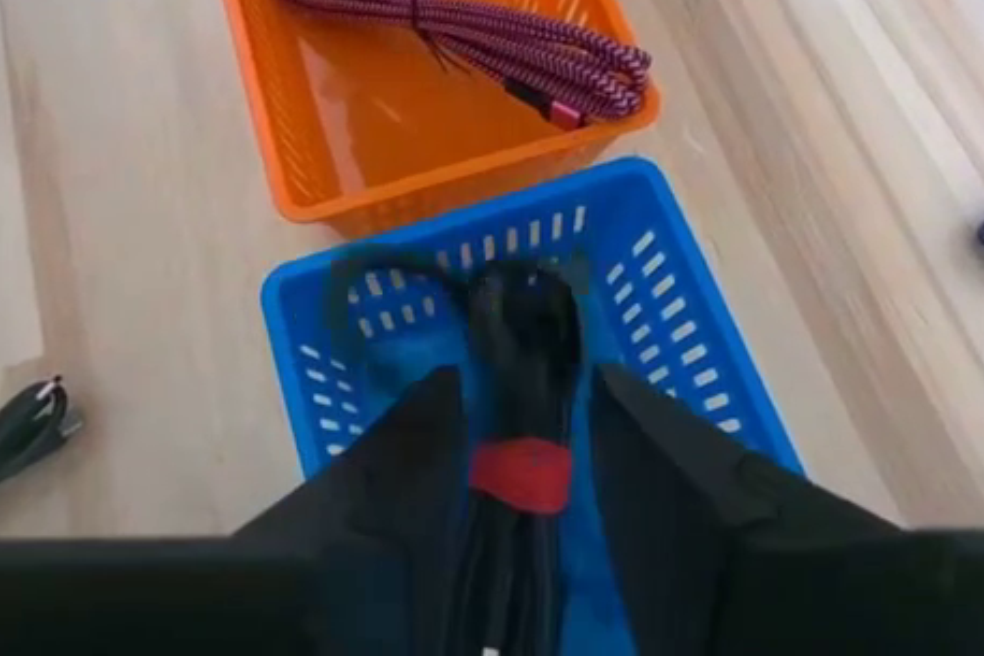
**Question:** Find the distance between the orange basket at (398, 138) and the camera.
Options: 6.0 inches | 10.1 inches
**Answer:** 10.1 inches

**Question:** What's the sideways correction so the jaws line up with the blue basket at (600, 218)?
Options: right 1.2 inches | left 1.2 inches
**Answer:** right 1.2 inches

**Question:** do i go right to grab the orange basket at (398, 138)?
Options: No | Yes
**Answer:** No

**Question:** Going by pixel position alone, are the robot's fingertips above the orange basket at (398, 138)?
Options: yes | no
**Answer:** no

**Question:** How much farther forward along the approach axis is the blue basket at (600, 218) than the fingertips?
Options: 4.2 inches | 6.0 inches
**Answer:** 4.2 inches

